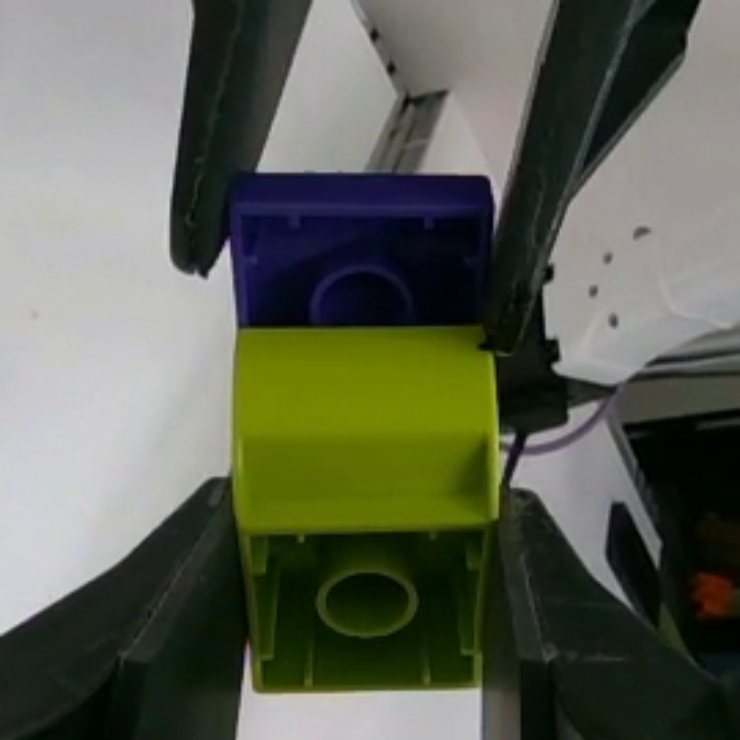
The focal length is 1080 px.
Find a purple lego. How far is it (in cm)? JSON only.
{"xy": [333, 248], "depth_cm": 13.4}
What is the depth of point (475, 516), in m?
0.130
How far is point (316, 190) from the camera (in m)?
0.128
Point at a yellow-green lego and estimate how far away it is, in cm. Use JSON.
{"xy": [365, 426], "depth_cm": 12.7}
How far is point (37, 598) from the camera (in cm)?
42.4
